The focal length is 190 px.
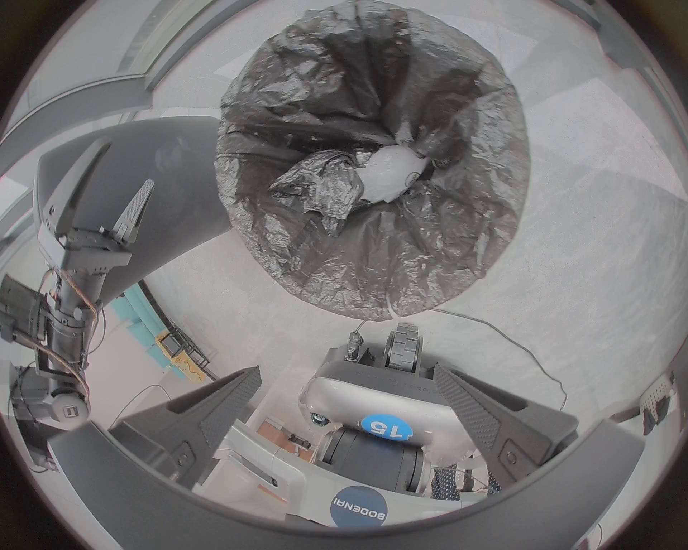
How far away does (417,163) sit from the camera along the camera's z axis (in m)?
0.20

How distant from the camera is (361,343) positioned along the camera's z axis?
44.8cm

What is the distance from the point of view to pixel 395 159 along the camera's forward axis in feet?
0.62

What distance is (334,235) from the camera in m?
0.22

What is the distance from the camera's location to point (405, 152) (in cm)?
18.3

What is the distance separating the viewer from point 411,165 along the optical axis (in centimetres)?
19.4

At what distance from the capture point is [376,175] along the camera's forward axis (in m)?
0.20

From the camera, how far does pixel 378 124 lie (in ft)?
0.51

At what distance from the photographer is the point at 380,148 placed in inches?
7.51
